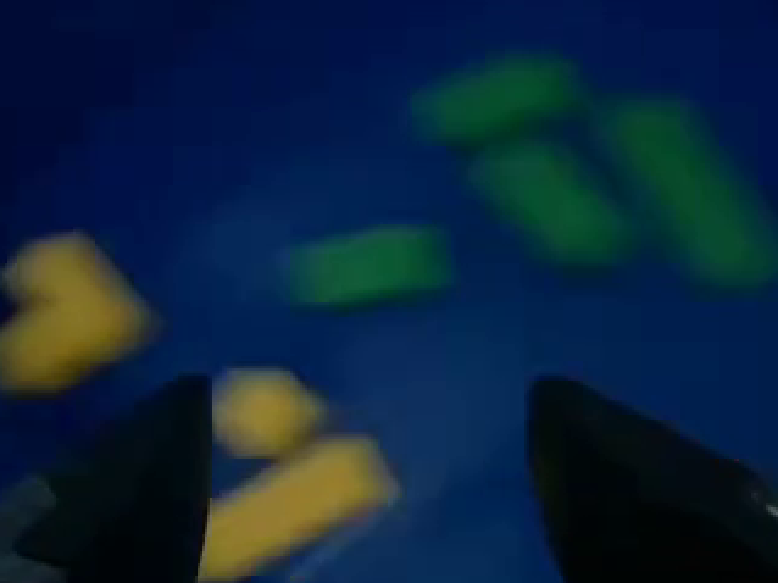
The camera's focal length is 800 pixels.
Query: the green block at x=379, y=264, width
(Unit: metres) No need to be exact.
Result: around 0.03 metres
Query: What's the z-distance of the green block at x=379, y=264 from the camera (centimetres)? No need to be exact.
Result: around 37 centimetres
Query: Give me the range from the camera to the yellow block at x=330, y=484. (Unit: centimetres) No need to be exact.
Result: around 35 centimetres
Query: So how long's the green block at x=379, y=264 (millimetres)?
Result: around 77 millimetres
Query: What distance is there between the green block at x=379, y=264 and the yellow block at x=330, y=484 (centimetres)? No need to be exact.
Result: around 10 centimetres
